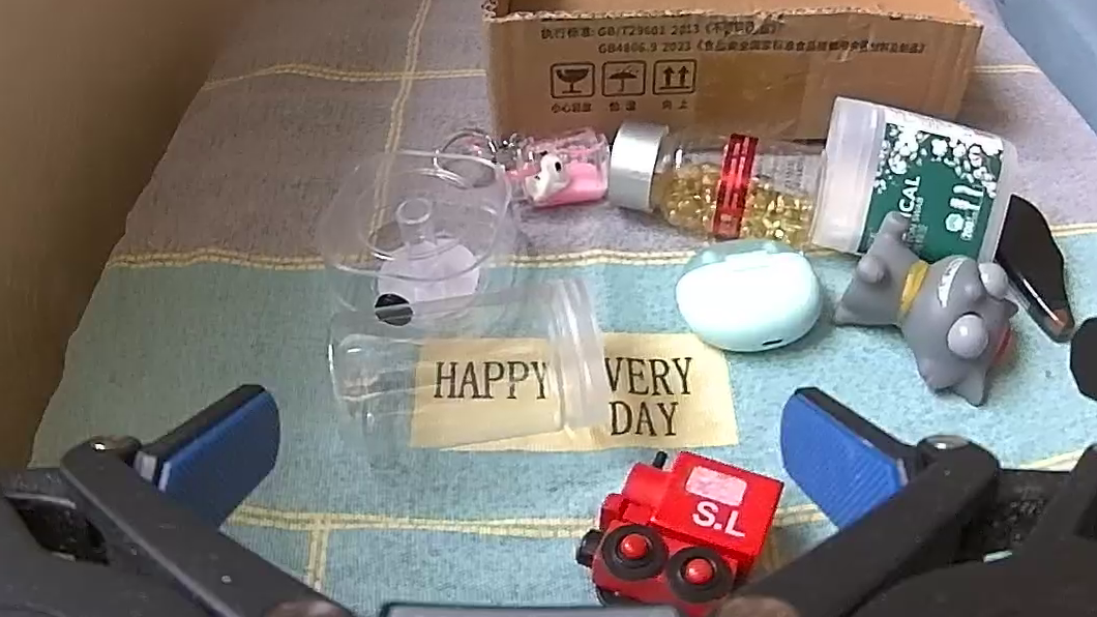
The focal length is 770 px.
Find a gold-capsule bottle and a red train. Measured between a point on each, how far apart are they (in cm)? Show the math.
Gold-capsule bottle: at (738, 185), depth ≈ 30.9 cm
Red train: at (681, 531), depth ≈ 19.6 cm
Offset in the image plane ≈ 10.7 cm
Depth offset = 30.9 - 19.6 = 11.3 cm
Distance = √(offset in the image plane² + depth offset²) = √(10.7² + 11.3²) = 15.6 cm
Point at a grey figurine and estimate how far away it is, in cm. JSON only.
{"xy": [951, 307], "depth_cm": 25.4}
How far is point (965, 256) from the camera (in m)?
0.27
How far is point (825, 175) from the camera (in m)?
0.30
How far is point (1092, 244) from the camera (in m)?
0.32
